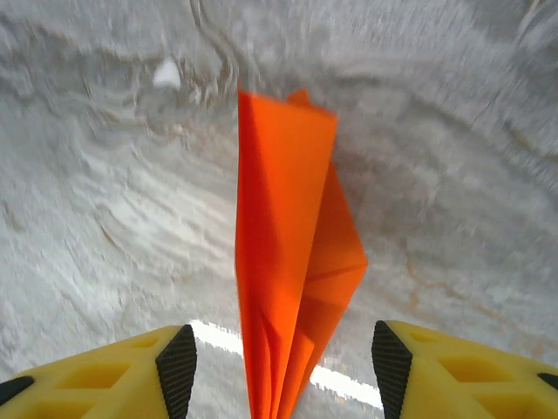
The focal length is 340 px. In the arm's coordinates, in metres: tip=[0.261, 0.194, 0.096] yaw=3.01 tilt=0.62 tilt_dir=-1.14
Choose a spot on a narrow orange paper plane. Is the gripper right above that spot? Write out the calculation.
Narrow orange paper plane: at (301, 257)
Where the gripper would land: (342, 290)
Gap right in the image ≈ -0.015 m
Gap up in the image ≈ 0.017 m
Image right, in the arm's axes = (cos(yaw), sin(yaw)) = (cos(3.01), sin(3.01)) = (-0.991, 0.131)
Image up, in the arm's axes = (-sin(yaw), cos(yaw)) = (-0.131, -0.991)
Move = gap right × image right + gap up × image up = -0.015 × (-0.991, 0.131) + 0.017 × (-0.131, -0.991) = (0.013, -0.019) m
Goal = tip + move = (0.261, 0.194) + (0.013, -0.019) = (0.274, 0.175) m
Length of the move = √(0.013² + (-0.019)²) = 0.023 m
Lined up (within 0.02 m)? 0.023 ≥ 0.02, so no
